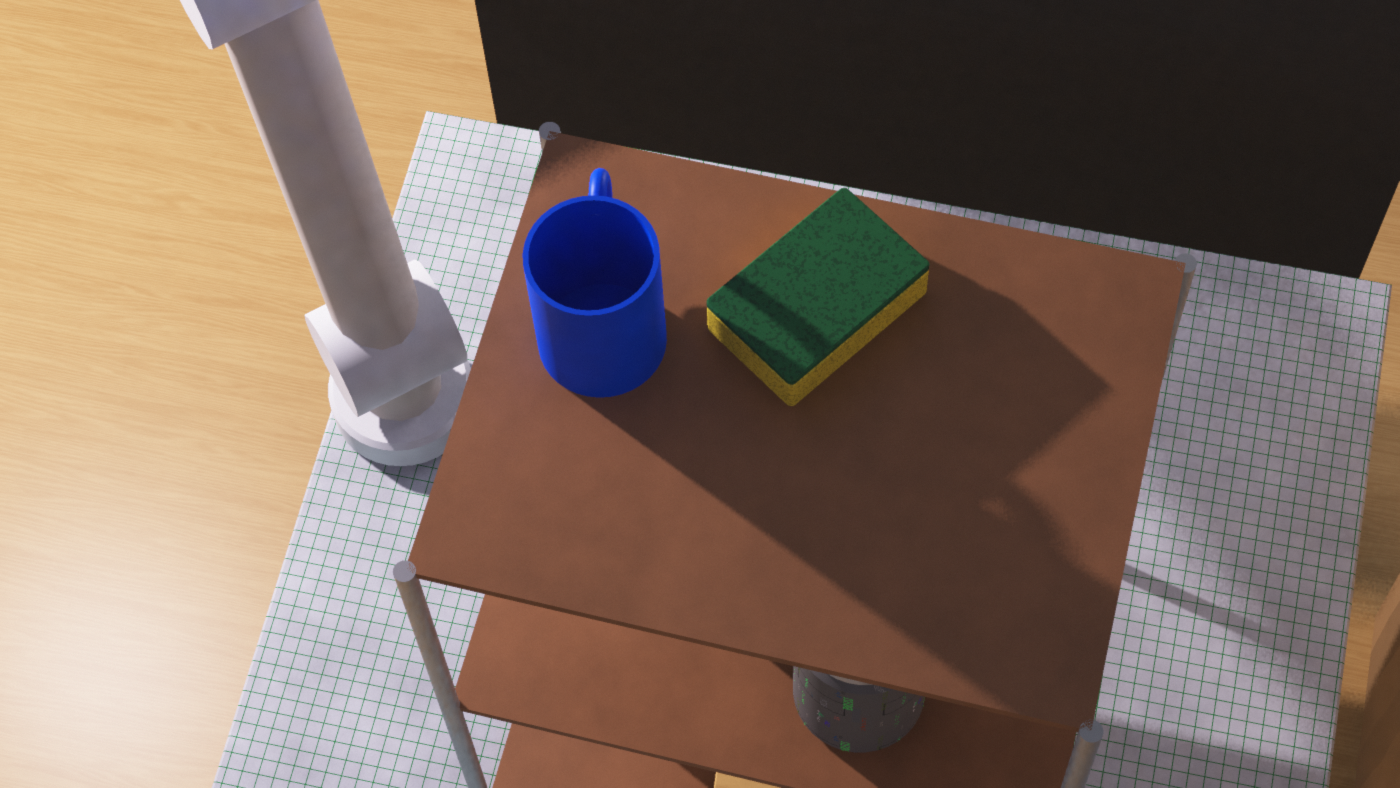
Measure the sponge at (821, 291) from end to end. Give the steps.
True span: about 11.3 cm
Edges: (740, 360), (893, 230)
Span in pixels = sqrt((893 - 740)^2 + (360 - 230)^2) = 201 px
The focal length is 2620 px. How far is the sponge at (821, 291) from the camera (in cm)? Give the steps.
Distance = focal length * true span / span in pixels = 2620 * 11.3 / 201 = 147.3 cm
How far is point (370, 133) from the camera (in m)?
2.82
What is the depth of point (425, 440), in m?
1.90
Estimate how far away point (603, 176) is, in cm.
142.4
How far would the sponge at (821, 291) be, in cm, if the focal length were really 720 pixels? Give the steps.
Distance = focal length * true span / span in pixels = 720 * 11.3 / 201 = 40.5 cm
